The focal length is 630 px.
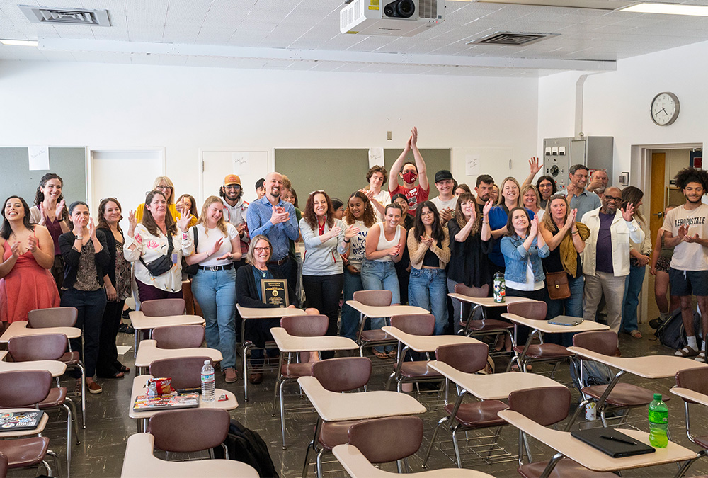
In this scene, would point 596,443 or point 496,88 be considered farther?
point 496,88

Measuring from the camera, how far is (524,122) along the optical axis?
10008 millimetres

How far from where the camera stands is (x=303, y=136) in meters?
9.07

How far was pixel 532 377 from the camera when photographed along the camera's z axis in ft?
12.1

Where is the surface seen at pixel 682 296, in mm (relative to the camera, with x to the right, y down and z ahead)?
(3395, 593, 6480)

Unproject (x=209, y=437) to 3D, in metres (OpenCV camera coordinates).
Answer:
(-0.66, 0.91, 2.88)

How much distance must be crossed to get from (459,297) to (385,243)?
0.95 meters

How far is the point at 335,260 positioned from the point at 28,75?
5.08 metres

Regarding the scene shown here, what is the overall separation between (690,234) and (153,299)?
5.29 m

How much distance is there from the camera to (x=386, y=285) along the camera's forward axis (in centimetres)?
609

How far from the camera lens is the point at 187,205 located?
21.6 ft

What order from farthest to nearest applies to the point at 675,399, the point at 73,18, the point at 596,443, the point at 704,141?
the point at 704,141 → the point at 73,18 → the point at 675,399 → the point at 596,443

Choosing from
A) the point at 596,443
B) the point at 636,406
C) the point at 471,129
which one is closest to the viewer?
the point at 596,443

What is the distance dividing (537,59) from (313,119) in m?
3.19

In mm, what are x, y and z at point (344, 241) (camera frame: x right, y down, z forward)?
(-92, 20, 6020)

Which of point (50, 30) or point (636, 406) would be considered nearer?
point (636, 406)

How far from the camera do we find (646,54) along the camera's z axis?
7816mm

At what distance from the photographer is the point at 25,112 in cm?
807

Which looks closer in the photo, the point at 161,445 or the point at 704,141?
the point at 161,445

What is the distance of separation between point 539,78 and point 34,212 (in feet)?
24.8

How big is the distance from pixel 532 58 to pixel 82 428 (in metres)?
6.90

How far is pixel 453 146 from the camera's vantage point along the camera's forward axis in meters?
9.66

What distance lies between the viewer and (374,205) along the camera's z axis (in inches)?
271
